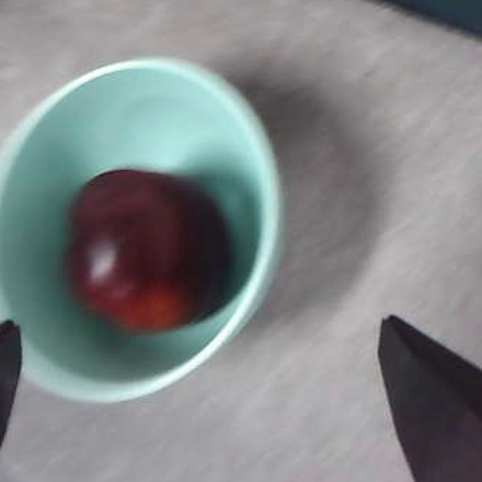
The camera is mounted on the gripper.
To centre the plum in the next shot, should the wrist yaw left or right?
A: left
B: right
Answer: A
Where would the plum land, bottom or top, once the image is given a quarter-turn counterclockwise?
A: top
B: bottom
Answer: B
Which way should I slide the picture under the crop box to centre the green bowl at x=157, y=114, right or left?
A: left
B: right
Answer: B
